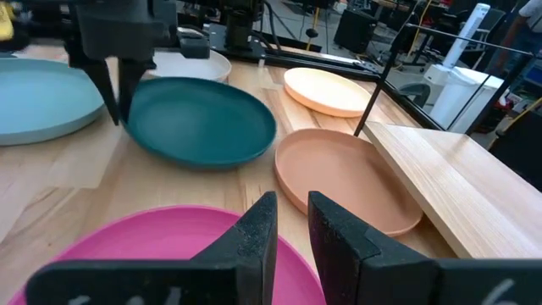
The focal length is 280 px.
To get the orange plate at (328,162) over to the dark teal plate at (200,122), would it have to go right or left in the image? Answer in JSON.
Answer:
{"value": "left"}
is the magenta plate at (166,233) sitting to the left of the fingers? Answer in JSON.
Answer:
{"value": true}
To get to the magenta plate at (166,233), what vertical direction in the photo does the dark teal plate at (200,122) need to move in? Answer in JSON.
Answer:
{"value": "down"}
